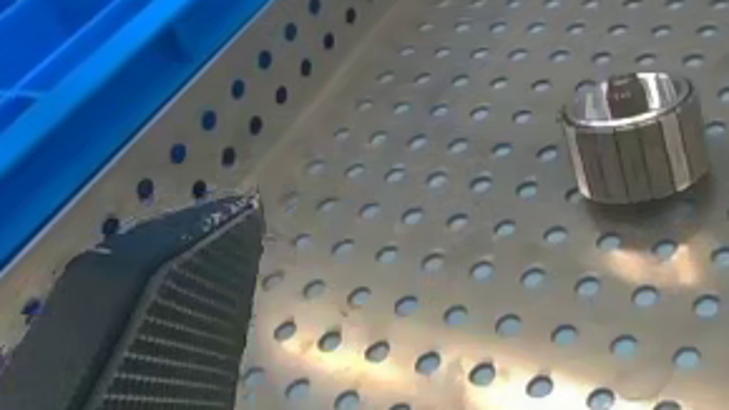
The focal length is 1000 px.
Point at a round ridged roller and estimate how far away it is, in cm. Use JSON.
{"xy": [634, 127], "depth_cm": 26.6}
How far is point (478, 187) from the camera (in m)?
0.314
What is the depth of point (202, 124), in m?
0.331
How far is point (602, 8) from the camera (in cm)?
37.1
